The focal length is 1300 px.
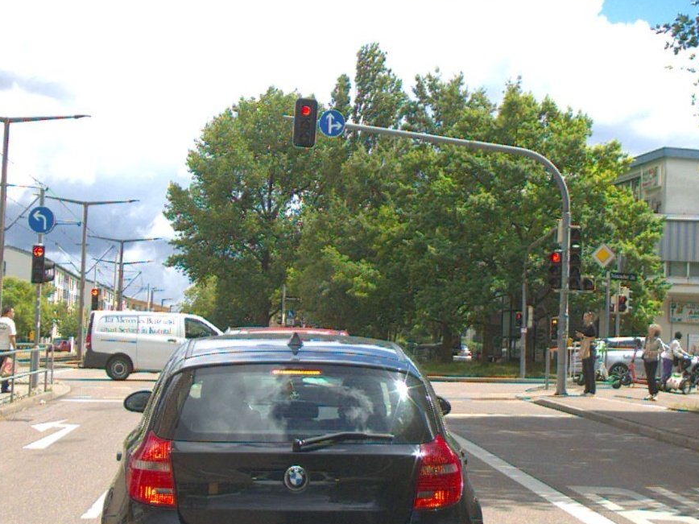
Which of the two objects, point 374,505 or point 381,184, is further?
point 381,184

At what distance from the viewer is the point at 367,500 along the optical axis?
17.3 feet

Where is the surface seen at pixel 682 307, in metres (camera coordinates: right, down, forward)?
(16.30, 2.15, 64.20)

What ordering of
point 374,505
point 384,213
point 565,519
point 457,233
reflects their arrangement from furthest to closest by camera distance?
point 384,213 → point 457,233 → point 565,519 → point 374,505

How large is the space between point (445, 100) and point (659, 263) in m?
20.9

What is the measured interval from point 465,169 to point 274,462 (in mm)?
53019

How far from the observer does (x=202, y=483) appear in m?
5.38

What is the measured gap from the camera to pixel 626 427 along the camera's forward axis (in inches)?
806

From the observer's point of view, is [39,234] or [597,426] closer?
[597,426]

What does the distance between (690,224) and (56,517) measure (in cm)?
5621

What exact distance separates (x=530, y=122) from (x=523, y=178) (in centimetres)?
367

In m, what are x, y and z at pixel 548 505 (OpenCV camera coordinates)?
(1.70, 2.00, 11.15)

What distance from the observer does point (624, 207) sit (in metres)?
59.7

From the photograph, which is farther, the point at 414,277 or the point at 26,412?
the point at 414,277

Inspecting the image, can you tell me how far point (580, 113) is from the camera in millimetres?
62300

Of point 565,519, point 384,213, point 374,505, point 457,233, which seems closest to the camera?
point 374,505

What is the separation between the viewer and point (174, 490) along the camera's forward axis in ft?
17.5

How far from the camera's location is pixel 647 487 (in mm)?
12744

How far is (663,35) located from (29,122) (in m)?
39.6

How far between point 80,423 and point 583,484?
9.09 metres

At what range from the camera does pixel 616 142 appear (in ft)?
192

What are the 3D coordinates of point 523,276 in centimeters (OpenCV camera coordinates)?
(748, 61, 5641)

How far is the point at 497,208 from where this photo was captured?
2258 inches
